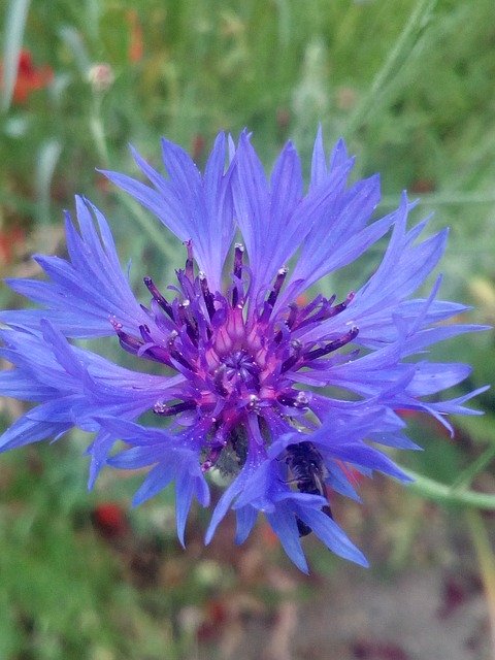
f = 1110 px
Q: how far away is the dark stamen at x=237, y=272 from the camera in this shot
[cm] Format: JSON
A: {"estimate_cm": 10.6}
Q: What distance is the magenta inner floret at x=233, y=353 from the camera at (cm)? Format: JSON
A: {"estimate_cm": 10.7}
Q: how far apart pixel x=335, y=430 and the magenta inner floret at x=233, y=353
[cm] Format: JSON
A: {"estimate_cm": 2.1}
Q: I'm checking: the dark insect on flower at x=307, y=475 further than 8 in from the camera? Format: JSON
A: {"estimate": false}
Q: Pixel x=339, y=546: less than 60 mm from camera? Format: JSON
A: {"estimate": false}
